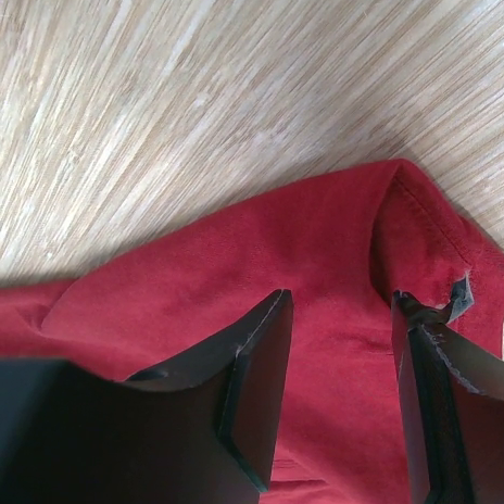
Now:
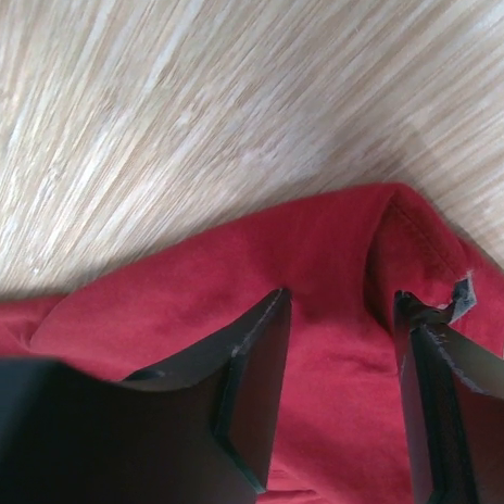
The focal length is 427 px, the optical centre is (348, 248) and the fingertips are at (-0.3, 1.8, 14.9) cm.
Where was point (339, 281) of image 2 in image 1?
[346, 257]
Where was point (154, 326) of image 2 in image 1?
[164, 306]
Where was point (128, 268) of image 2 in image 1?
[140, 250]
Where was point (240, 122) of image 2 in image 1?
[253, 103]
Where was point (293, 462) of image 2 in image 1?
[296, 447]
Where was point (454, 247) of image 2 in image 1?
[455, 223]
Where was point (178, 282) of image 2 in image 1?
[189, 262]
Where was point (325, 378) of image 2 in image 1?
[329, 359]
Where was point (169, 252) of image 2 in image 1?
[181, 232]
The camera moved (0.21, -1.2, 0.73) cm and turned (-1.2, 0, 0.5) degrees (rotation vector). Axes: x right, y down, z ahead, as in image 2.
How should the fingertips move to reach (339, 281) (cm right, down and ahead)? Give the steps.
Match in image 1: (346, 257)
Lens distortion: small
With the camera's turn undone = (346, 257) rotated by (1.2, 0, -0.5) degrees = (346, 248)
Shift in y = 248 - 281 = -33 px
Pixels from centre = 248 - 248 = 0 px
Depth = (focal length * move down - pixels from centre * move ahead) / shift = (427 * (-1.2) - 0 * 0.73) / (-33) = (-512.4 - 0) / (-33) = -512.4 / (-33) = 15.5 cm
Right of the camera = (x - centre x) * depth / focal length = (339 - 348) * 15.5 / 427 = -0.3 cm
Down from the camera = (y - centre y) * depth / focal length = (281 - 248) * 15.5 / 427 = 1.2 cm
Offset = (right, down, depth) - fingertips = (-0.3, 1.2, 15.5) - (-0.3, 1.8, 14.9) = (0.0, -0.6, 0.6) cm
Between the fingers? maybe
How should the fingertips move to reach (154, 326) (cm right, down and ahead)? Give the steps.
Match in image 1: (164, 306)
Lens distortion: small
With the camera's turn undone = (164, 306) rotated by (1.2, 0, -0.5) degrees = (165, 299)
Shift in y = 299 - 326 = -27 px
Pixels from centre = 299 - 248 = 51 px
Depth = (focal length * move down - pixels from centre * move ahead) / shift = (427 * (-1.2) - 51 * 0.73) / (-27) = (-512.4 - 37.23) / (-27) = -549.63 / (-27) = 20.4 cm
Right of the camera = (x - centre x) * depth / focal length = (154 - 348) * 20.4 / 427 = -9.3 cm
Down from the camera = (y - centre y) * depth / focal length = (326 - 248) * 20.4 / 427 = 3.7 cm
Offset = (right, down, depth) - fingertips = (-9.3, 3.7, 20.4) - (-0.3, 1.8, 14.9) = (-9.0, 1.9, 5.5) cm
Between the fingers? no
